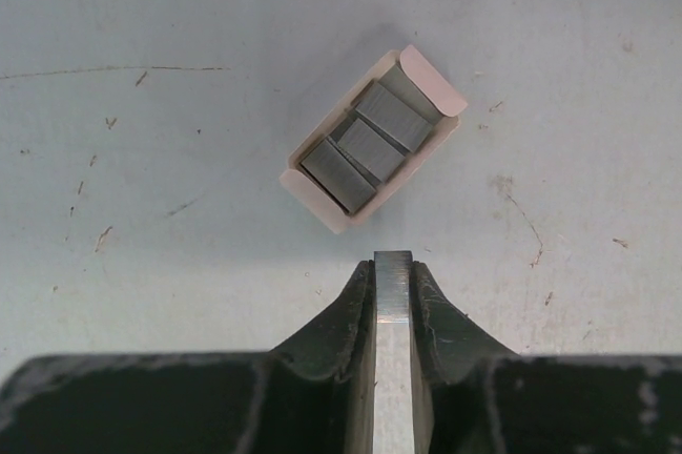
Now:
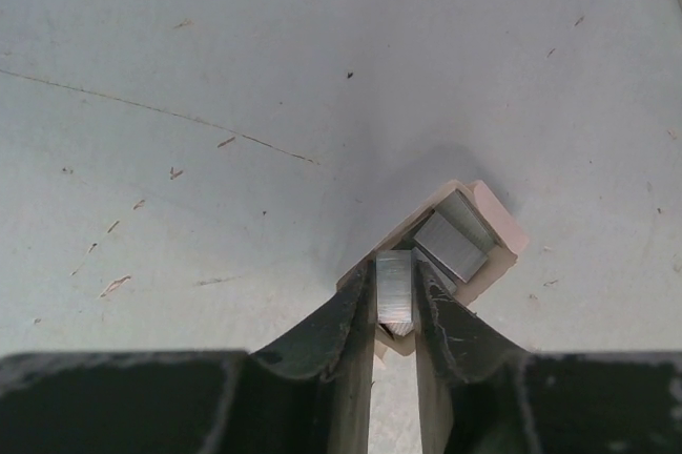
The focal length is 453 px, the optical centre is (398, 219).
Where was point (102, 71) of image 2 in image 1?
[15, 54]
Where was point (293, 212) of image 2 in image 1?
[224, 122]
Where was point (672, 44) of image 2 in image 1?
out of view
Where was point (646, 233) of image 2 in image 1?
[578, 22]
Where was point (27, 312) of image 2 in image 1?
[45, 283]
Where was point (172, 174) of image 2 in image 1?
[109, 124]
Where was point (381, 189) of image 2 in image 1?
[294, 72]
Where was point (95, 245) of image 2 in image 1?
[72, 208]
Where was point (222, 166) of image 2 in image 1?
[146, 102]
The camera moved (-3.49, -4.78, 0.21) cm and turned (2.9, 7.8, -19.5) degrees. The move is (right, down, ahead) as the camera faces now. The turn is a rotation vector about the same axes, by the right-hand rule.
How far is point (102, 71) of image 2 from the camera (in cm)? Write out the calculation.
Same point in image 1: (15, 54)
Lens distortion: small
With the camera's turn undone = (15, 54) rotated by (-2.9, -7.8, 19.5) degrees = (-5, -80)
Disparity in y = -80 - 71 = -151 px
Pixels from centre = -80 - 219 = -299 px
Depth = (focal length * move down - pixels from centre * move ahead) / disparity = (453 * (-4.78) - (-299) * 0.21) / (-151) = (-2165.34 - (-62.79)) / (-151) = -2102.55 / (-151) = 13.9 cm
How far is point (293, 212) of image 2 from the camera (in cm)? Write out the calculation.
Same point in image 1: (224, 122)
Lens distortion: small
With the camera's turn undone = (224, 122) rotated by (-2.9, -7.8, 19.5) degrees = (195, 75)
Disparity in y = 75 - 212 = -137 px
Pixels from centre = 75 - 219 = -144 px
Depth = (focal length * move down - pixels from centre * move ahead) / disparity = (453 * (-4.78) - (-144) * 0.21) / (-137) = (-2165.34 - (-30.24)) / (-137) = -2135.1 / (-137) = 15.6 cm
